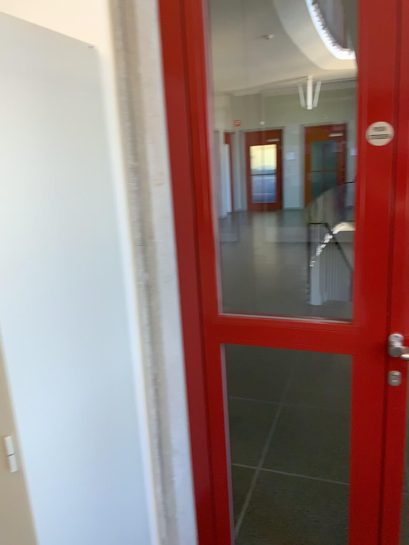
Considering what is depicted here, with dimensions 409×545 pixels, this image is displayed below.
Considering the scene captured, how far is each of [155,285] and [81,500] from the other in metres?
0.63

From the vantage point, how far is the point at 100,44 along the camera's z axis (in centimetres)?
132

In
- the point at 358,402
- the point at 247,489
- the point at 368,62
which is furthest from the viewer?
the point at 247,489

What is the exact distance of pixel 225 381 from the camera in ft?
5.22

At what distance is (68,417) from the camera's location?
1.17 meters

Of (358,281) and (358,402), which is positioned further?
(358,402)

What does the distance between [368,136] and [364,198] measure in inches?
6.2

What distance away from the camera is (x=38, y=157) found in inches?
41.1

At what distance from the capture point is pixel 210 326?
4.83 feet

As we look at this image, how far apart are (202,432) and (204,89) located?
1131 mm

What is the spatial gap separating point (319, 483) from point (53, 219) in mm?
1892

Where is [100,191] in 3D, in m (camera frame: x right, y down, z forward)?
(-0.29, -0.21, 1.27)

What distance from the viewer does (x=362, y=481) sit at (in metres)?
1.42

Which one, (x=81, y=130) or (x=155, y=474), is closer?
(x=81, y=130)

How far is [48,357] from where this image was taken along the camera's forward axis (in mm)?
1101

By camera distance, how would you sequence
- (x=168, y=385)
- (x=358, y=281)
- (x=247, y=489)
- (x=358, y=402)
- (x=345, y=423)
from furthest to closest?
(x=345, y=423)
(x=247, y=489)
(x=168, y=385)
(x=358, y=402)
(x=358, y=281)

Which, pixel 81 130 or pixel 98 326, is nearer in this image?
pixel 81 130

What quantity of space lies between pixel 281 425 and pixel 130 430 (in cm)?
152

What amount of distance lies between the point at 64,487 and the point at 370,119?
3.99 feet

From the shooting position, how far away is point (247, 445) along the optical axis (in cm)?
257

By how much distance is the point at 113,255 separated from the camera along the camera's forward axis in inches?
53.2

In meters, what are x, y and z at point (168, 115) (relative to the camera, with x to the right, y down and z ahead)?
(-0.11, -0.45, 1.35)

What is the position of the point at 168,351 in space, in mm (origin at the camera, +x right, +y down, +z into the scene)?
(-114, 275, 1472)
